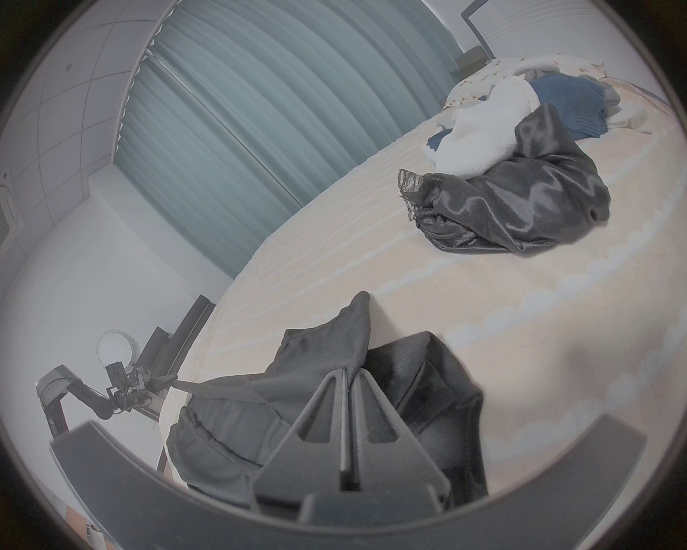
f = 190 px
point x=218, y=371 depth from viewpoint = 0.37 meters
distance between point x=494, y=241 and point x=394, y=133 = 1.37 meters
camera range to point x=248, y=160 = 1.28 meters
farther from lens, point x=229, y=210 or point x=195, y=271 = Point x=195, y=271
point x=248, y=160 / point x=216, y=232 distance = 1.00 meters
